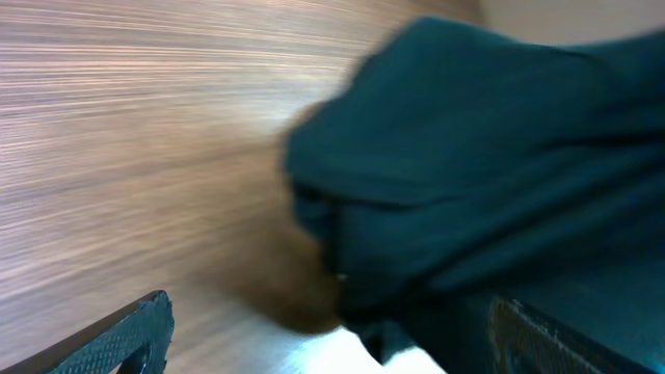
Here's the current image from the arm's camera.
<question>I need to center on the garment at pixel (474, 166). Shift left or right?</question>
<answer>I'm going with right.</answer>
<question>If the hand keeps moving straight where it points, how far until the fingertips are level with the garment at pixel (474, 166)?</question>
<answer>Around 4.2 in forward.</answer>
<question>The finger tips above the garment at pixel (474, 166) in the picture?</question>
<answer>No.</answer>
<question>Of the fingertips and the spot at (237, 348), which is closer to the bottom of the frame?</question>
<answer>The spot at (237, 348) is closer to the bottom edge than the fingertips.</answer>
